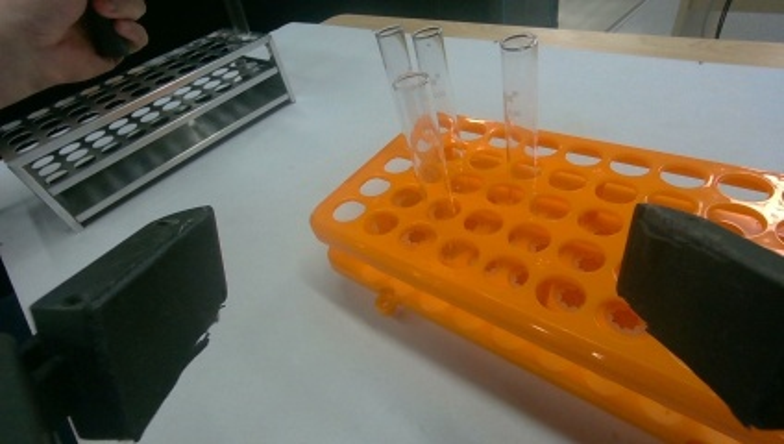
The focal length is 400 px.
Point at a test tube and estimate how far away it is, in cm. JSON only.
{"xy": [520, 43], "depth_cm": 16.6}
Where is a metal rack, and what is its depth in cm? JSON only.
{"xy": [104, 141], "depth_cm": 35.7}
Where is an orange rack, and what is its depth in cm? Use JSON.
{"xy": [502, 267], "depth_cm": 17.1}
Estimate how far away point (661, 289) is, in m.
0.075
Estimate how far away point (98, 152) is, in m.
0.343
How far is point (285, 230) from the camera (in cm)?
28.9
